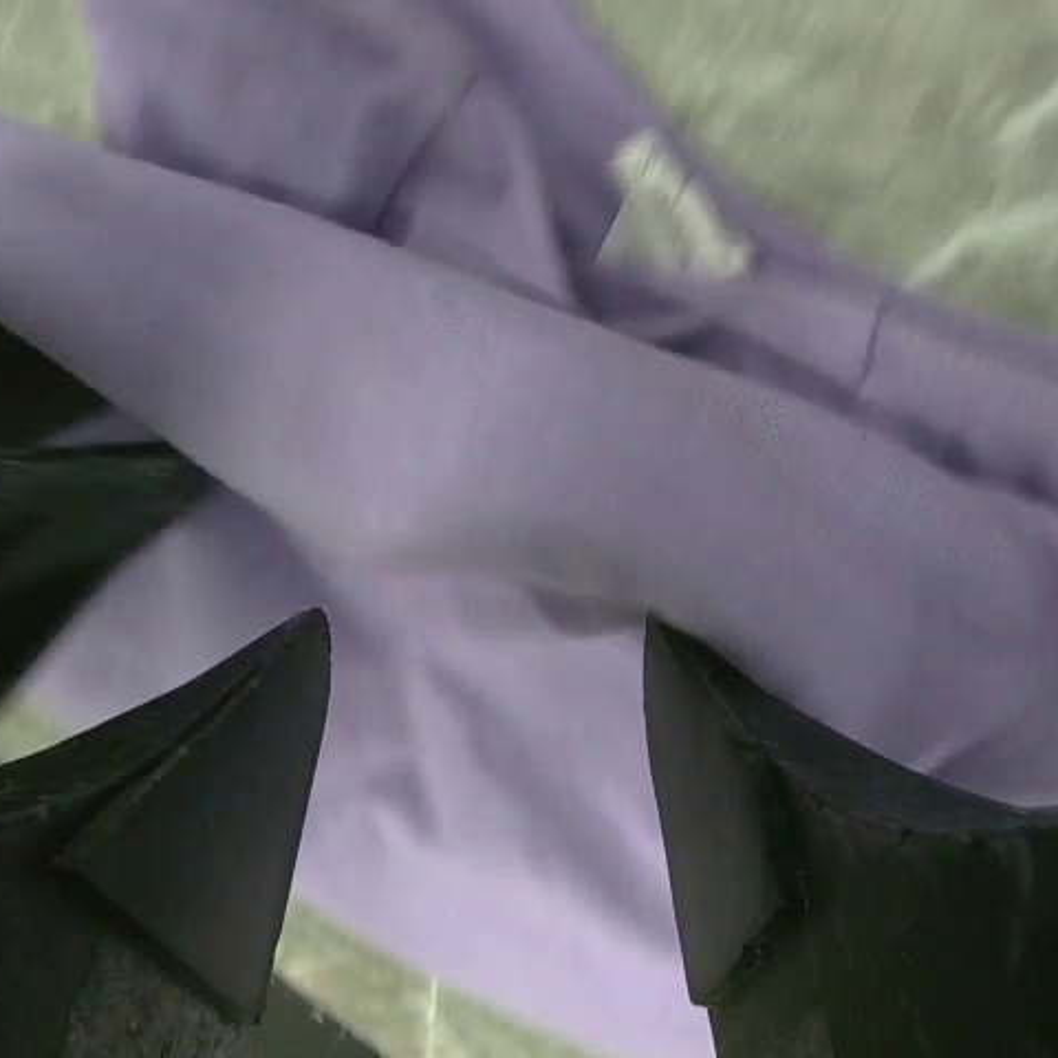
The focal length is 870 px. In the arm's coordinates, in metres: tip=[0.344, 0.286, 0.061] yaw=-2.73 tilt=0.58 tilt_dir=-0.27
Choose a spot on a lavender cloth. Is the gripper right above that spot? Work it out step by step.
Lavender cloth: pixel (492, 439)
Going straight down, the gripper lands at: (588, 515)
Offset right in the picture ≈ 0.003 m
Offset up in the picture ≈ 0.037 m
Picture right, in the arm's axes = (cos(yaw), sin(yaw)) = (cos(-2.73), sin(-2.73)) = (-0.916, -0.400)
Picture up, in the arm's axes = (-sin(yaw), cos(yaw)) = (0.400, -0.916)
Move = offset right * picture right + offset up * picture up = 0.003 * (-0.916, -0.400) + 0.037 * (0.400, -0.916) = (0.012, -0.035) m
Goal = tip + move = (0.344, 0.286) + (0.012, -0.035) = (0.356, 0.251) m
Distance to move = sqrt(0.012^2 + (-0.035)^2) = 0.037 m
Lined up (within 0.02 m)? 0.037 >= 0.02, so no
